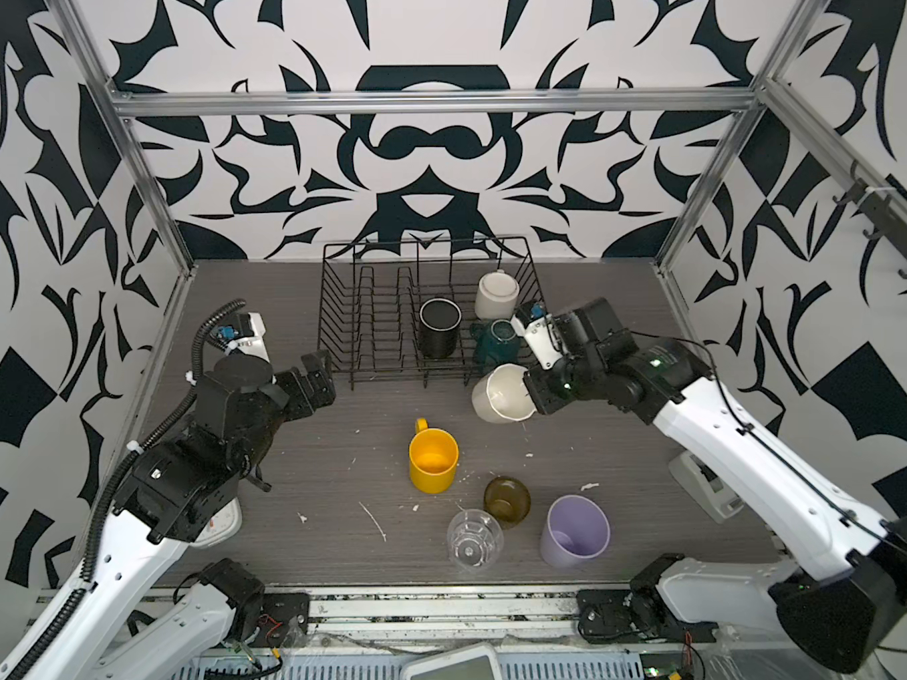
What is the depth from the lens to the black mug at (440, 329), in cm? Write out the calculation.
Opposite edges: (440, 299), (440, 359)
Real span ≈ 12.1 cm
Apparent span = 359 − 299 = 60 px
Focal length ≈ 510 px
Distance = focal length × real span / apparent span = 510 × 12.1 / 60 = 102.8 cm
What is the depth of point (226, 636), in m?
0.636
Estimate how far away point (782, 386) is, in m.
0.894
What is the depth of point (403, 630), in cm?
74.7
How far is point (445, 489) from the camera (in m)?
0.870
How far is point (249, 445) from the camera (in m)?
0.519
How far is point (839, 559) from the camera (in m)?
0.402
